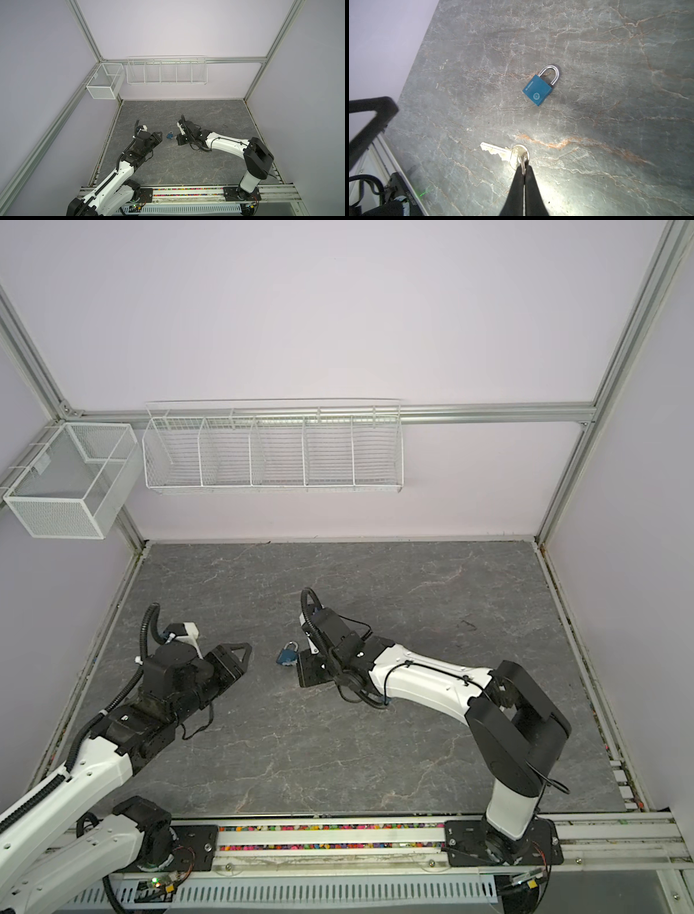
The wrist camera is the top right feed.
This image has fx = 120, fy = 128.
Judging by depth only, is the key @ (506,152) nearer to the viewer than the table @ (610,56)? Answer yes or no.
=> No.
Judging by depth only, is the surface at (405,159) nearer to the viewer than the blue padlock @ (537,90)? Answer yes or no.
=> No.
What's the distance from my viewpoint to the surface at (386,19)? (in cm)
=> Roughly 35.2 centimetres.
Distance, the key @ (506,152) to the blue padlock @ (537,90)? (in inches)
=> Roughly 4.5 inches.
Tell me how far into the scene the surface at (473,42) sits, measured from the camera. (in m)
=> Roughly 0.292 metres.
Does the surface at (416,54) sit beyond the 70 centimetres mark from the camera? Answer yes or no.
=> No.
